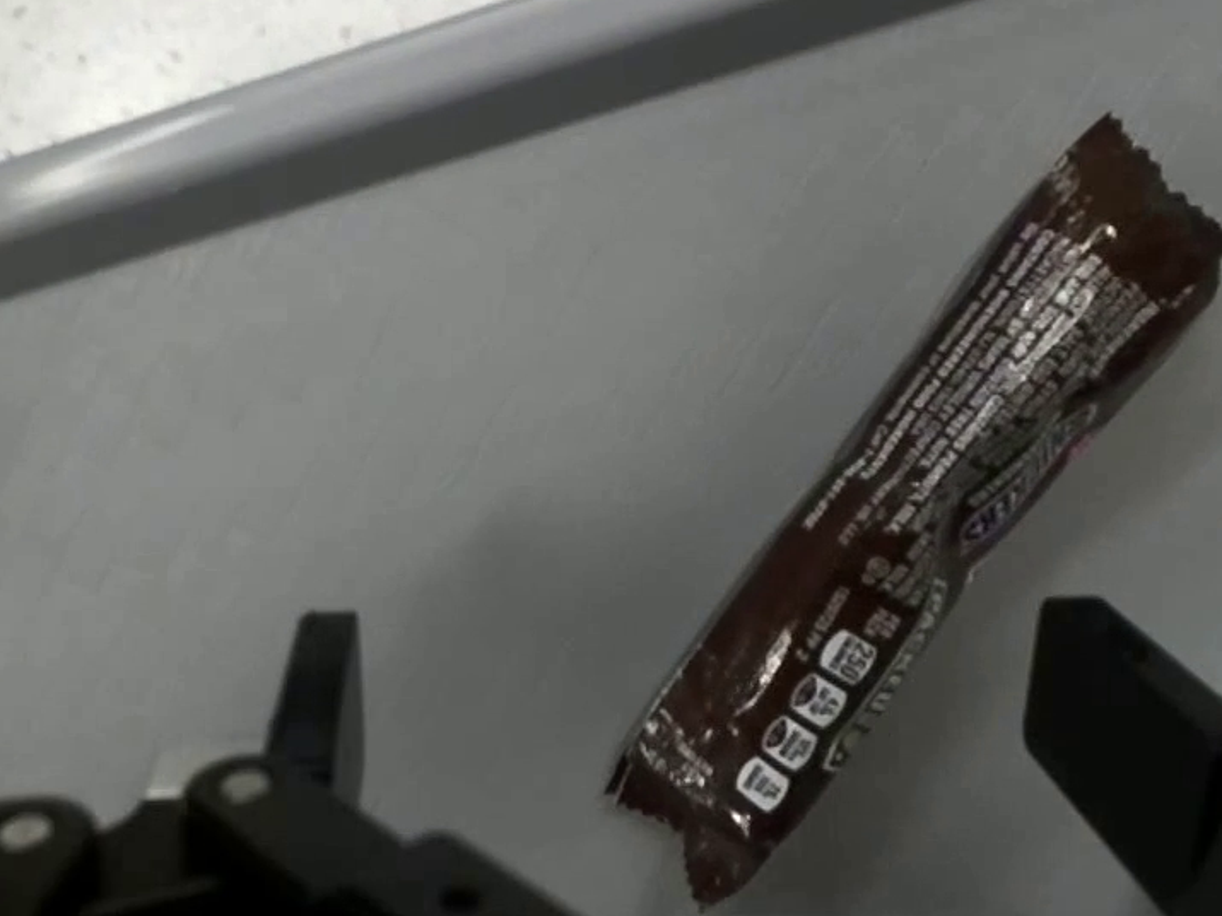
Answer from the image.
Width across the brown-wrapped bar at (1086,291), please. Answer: That'd be about 2.8 centimetres.
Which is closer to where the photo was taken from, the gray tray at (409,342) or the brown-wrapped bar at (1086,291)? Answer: The brown-wrapped bar is closest.
